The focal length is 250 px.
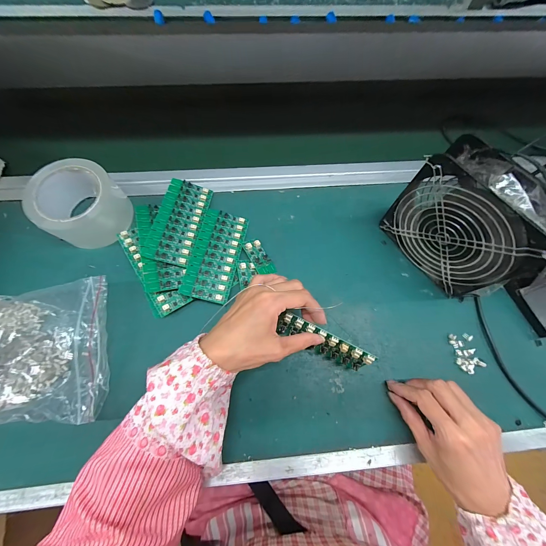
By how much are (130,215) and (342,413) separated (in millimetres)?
404

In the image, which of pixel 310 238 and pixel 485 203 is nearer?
pixel 485 203

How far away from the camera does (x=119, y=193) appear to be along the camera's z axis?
1.237ft

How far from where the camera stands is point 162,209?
36.6 centimetres

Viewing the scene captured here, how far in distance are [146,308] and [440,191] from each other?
0.388 meters

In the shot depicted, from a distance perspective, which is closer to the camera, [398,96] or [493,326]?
[493,326]

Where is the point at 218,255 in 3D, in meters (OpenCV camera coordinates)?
(-0.076, -0.024, 0.355)

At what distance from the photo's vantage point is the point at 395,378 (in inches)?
12.55

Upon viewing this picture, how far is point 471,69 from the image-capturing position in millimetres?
496

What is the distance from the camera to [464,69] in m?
0.503

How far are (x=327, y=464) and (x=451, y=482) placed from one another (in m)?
0.119

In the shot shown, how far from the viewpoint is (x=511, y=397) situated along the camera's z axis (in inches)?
12.46

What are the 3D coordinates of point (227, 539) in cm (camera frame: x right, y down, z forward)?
(-6.3, 37.0, 34.8)

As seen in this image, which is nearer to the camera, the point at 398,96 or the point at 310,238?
the point at 310,238

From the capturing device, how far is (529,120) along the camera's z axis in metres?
0.474

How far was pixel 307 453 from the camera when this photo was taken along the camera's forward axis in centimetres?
28.7

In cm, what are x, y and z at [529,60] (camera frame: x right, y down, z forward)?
(44.6, -37.0, 43.8)

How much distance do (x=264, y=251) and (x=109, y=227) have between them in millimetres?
221

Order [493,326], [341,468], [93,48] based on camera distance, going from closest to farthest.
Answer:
[341,468], [493,326], [93,48]

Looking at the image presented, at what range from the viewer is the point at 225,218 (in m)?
0.381

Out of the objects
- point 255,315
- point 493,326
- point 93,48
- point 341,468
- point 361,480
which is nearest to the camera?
point 255,315

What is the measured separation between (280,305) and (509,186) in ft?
0.786

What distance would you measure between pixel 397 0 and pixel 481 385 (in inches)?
33.60
